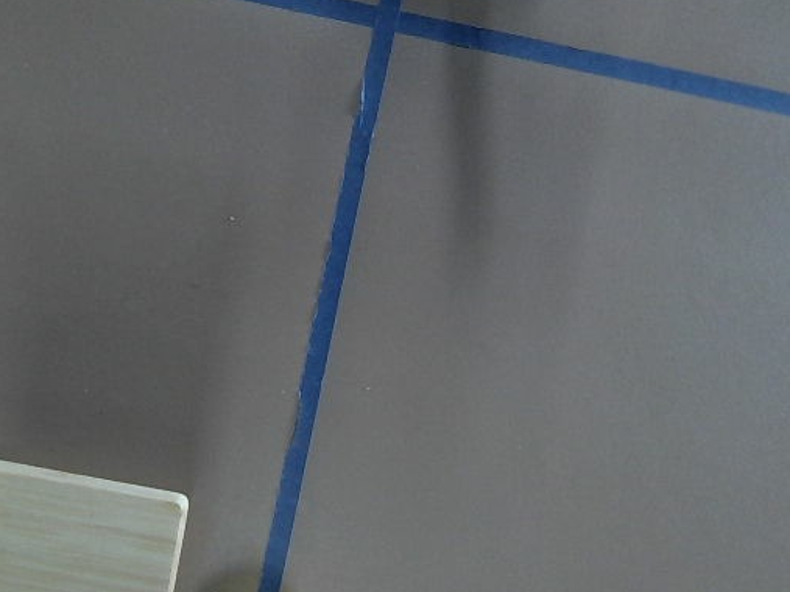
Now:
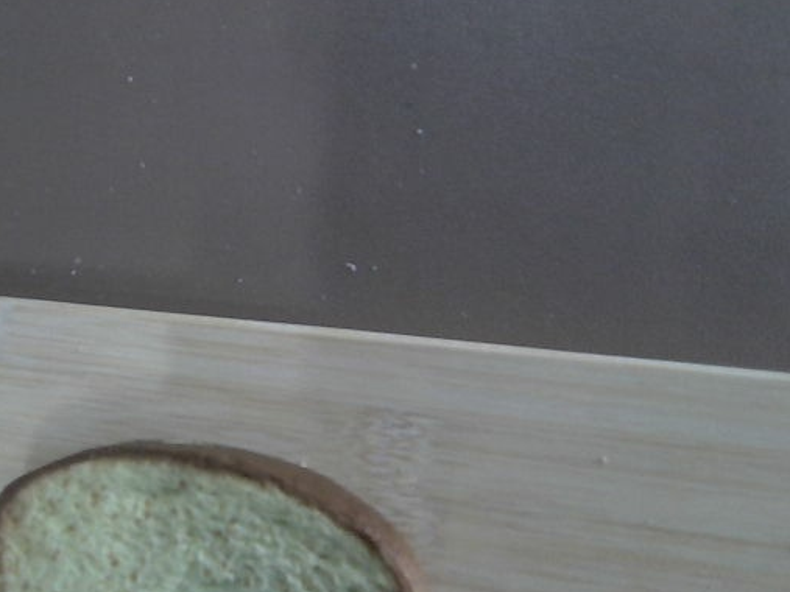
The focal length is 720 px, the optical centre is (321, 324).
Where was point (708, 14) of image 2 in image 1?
out of view
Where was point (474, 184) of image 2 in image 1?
out of view
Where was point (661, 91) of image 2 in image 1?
out of view
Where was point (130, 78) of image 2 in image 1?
out of view
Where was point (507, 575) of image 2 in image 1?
out of view
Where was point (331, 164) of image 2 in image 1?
out of view
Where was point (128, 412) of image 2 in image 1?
out of view
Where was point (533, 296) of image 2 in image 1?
out of view
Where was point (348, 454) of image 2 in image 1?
out of view
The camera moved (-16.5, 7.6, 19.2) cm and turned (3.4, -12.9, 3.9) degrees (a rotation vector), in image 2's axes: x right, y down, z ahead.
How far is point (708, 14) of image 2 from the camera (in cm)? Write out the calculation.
Same point in image 1: out of view, so can't triangulate
Depth: about 17.0 cm
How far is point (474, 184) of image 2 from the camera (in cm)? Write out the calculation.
Same point in image 1: out of view, so can't triangulate
Depth: about 18.1 cm
